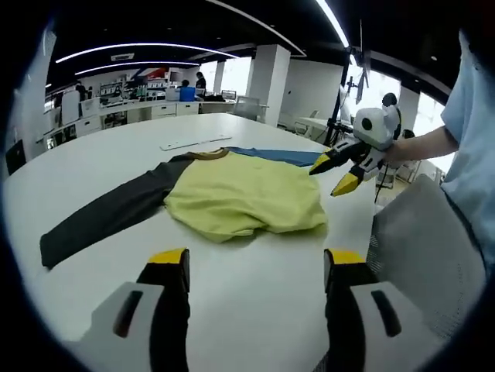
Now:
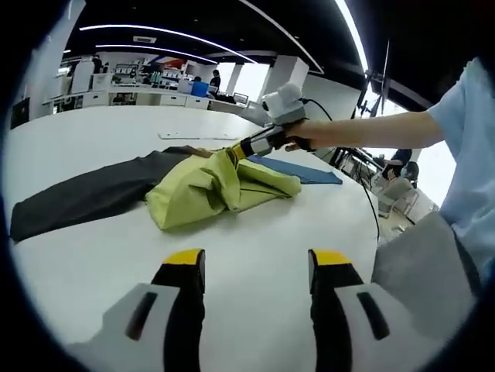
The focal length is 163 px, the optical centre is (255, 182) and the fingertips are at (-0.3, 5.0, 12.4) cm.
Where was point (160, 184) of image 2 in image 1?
[174, 188]
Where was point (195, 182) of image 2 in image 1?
[203, 183]
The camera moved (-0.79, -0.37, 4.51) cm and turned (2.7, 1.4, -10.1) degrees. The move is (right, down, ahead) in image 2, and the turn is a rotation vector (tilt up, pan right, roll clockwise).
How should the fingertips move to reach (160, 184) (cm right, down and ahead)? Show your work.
Match in image 1: (174, 188)
Lens distortion: too large to triangulate
Depth ~ 23.1 cm
Right of the camera ~ -15.2 cm
Down from the camera ~ 0.3 cm
Offset = (right, down, depth) - fingertips = (-15.2, 0.3, 23.1) - (-0.3, 5.0, 12.4) = (-14.9, -4.7, 10.7) cm
Would closing now pinch that exact spot? no
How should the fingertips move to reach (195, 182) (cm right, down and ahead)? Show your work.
Match in image 1: (203, 183)
Lens distortion: small
Without the rotation = (203, 183) rotated by (-2.7, -1.4, 10.1) degrees = (199, 181)
Parallax in x = 199 - 195 = 4 px, too small to triangulate
Depth ~ 18.1 cm
Right of the camera ~ -6.9 cm
Down from the camera ~ 0.0 cm
Offset = (right, down, depth) - fingertips = (-6.9, 0.0, 18.1) - (-0.3, 5.0, 12.4) = (-6.6, -5.0, 5.7) cm
Would closing now pinch that exact spot? no
